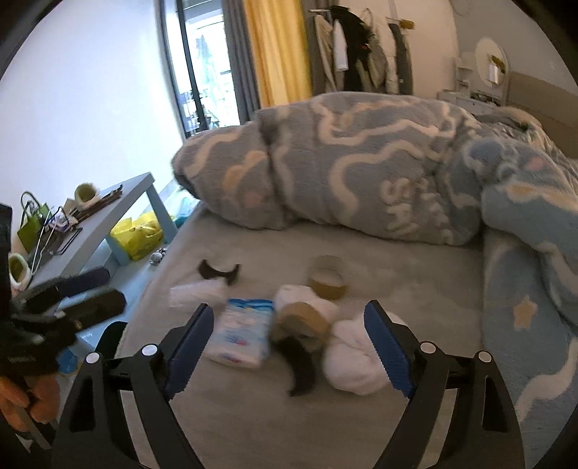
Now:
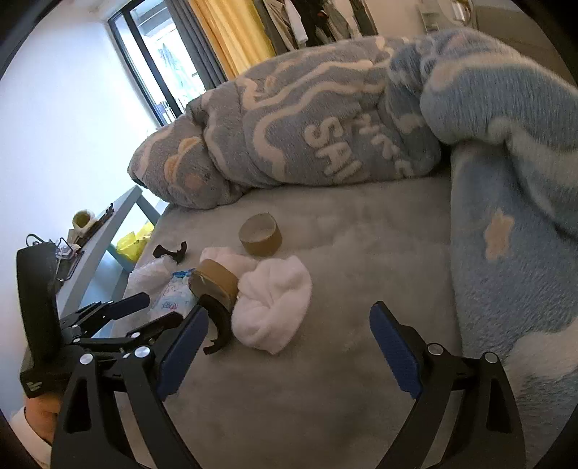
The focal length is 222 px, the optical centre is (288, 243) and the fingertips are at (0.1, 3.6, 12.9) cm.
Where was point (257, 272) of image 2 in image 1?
[359, 324]
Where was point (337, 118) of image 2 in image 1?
[408, 180]
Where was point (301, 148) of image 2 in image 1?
[374, 199]
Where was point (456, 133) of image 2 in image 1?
[508, 229]
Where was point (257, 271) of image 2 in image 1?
[358, 323]
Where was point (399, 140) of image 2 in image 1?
[449, 211]
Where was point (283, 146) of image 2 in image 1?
[359, 193]
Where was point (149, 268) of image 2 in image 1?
[199, 289]
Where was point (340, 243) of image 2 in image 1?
[400, 299]
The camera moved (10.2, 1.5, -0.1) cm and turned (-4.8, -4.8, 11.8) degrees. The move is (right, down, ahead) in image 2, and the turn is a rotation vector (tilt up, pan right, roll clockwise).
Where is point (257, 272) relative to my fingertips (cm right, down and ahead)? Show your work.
Match in image 1: (359, 324)
Lens distortion: small
Corrected for the turn = (359, 324) rotated by (4.8, 4.8, -11.8) degrees = (392, 288)
Shift in x = 392 − 257 = 135 px
Pixels from centre = 392 − 288 = 104 px
Depth = (focal length × move right − pixels from centre × move ahead) / shift = (222 × 10.2 − 104 × (-0.1)) / 135 = (2264.4 − (-10.4)) / 135 = 2274.8 / 135 = 16.9 cm
Right of the camera = (x − centre x) × depth / focal length = (257 − 288) × 16.9 / 222 = -2.4 cm
Down from the camera = (y − centre y) × depth / focal length = (272 − 243) × 16.9 / 222 = 2.2 cm
Offset = (right, down, depth) − fingertips = (-2.4, 2.2, 16.9) − (0.1, 3.6, 12.9) = (-2.5, -1.4, 4.0) cm
Between the fingers? no
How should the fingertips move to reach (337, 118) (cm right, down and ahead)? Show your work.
Match in image 1: (408, 180)
Lens distortion: too large to triangulate
Estimated depth ≈ 24.1 cm
Right of the camera ≈ 6.1 cm
Down from the camera ≈ -15.6 cm
Offset = (right, down, depth) − fingertips = (6.1, -15.6, 24.1) − (0.1, 3.6, 12.9) = (6.0, -19.2, 11.2) cm
Between the fingers? no
